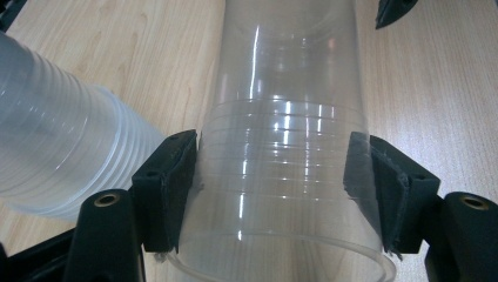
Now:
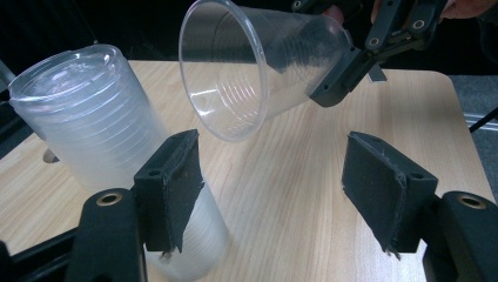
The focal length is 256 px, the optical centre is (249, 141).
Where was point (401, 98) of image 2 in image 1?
out of view
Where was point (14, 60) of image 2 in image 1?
out of view
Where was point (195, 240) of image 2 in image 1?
hidden
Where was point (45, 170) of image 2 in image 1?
out of view
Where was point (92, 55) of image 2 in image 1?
out of view
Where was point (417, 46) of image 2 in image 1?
moved
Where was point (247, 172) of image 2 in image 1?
[209, 94]
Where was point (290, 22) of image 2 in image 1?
out of view
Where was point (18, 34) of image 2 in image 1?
out of view
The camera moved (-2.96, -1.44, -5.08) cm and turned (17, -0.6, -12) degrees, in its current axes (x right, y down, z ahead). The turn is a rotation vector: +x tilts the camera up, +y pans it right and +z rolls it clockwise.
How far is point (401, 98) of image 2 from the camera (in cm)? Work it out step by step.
Same point in image 1: out of view, so can't triangulate
Estimated depth ≈ 34.1 cm
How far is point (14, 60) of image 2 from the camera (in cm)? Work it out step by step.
Same point in image 1: out of view, so can't triangulate
Estimated depth ≈ 166.9 cm
